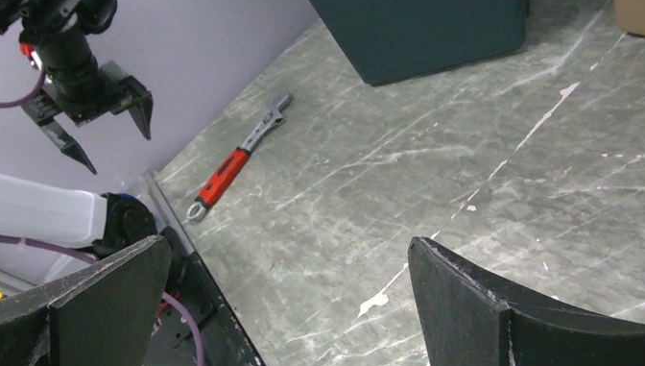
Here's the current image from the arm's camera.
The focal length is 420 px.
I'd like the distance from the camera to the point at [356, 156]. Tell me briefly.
The point at [356, 156] appears at a camera distance of 20.9 in.
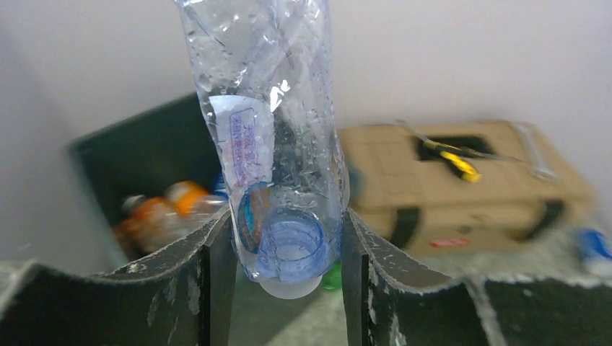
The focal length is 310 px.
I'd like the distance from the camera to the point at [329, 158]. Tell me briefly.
The point at [329, 158] appears at a camera distance of 4.0 in.
